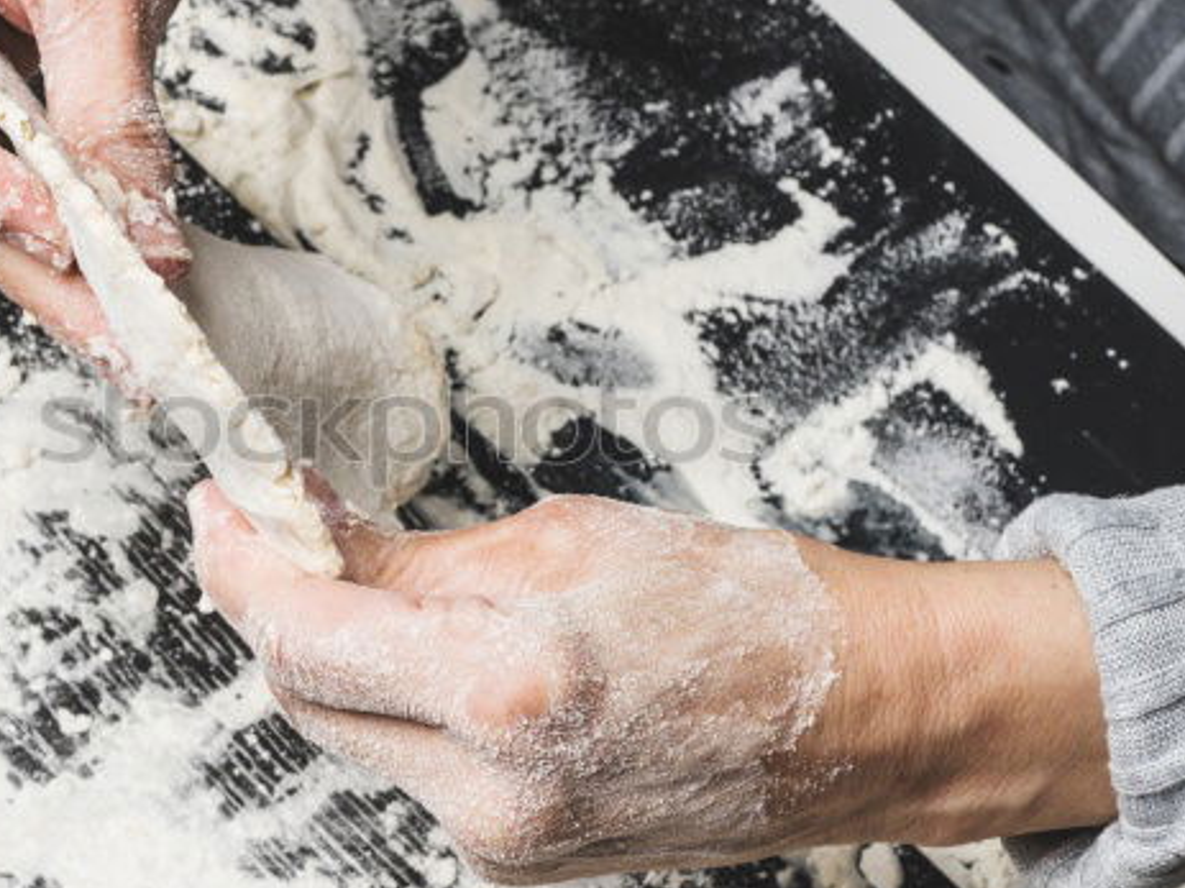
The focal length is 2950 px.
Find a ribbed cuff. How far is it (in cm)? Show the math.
Pixel: (1176, 692)
Endpoints: (1176, 487), (1181, 881)
Apparent span = sqrt((1181 - 1176)^2 + (881 - 487)^2) = 394 px
Actual span: about 7.2 cm
Depth = focal length * actual span / apparent span = 2950 * 7.2 / 394 = 53.9 cm
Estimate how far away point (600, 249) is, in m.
0.708
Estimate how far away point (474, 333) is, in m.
0.697
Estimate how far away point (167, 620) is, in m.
0.644
